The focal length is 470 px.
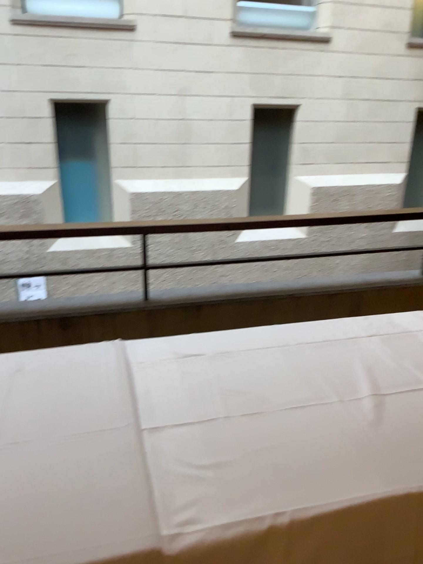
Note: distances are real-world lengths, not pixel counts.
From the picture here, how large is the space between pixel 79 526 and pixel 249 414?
51cm

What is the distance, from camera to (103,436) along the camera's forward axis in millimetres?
1166

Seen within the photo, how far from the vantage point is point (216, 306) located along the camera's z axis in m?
2.72

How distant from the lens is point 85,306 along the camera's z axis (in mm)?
2486

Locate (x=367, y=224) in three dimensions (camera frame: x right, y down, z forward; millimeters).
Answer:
(950, -309, 2832)

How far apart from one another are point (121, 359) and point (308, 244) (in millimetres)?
1628

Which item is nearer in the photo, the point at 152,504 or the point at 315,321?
the point at 152,504

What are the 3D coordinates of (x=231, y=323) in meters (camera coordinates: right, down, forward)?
(0.12, 0.27, 2.65)

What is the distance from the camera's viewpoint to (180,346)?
1.60m

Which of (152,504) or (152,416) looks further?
(152,416)

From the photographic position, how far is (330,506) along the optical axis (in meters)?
0.99

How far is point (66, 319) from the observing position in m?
2.46

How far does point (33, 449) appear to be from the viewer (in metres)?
1.12

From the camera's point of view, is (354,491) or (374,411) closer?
(354,491)

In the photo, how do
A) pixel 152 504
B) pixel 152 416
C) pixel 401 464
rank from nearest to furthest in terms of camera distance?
1. pixel 152 504
2. pixel 401 464
3. pixel 152 416

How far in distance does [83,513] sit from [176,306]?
5.58 ft

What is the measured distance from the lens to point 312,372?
4.80 feet

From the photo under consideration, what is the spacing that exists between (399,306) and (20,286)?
2115 millimetres

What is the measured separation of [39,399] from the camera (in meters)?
1.30

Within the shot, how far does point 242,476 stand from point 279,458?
11 cm

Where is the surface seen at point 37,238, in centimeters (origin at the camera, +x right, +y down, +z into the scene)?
(-88, -19, 239)

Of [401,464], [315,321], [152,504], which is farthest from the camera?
[315,321]

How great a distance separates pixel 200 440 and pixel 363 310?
1843 millimetres
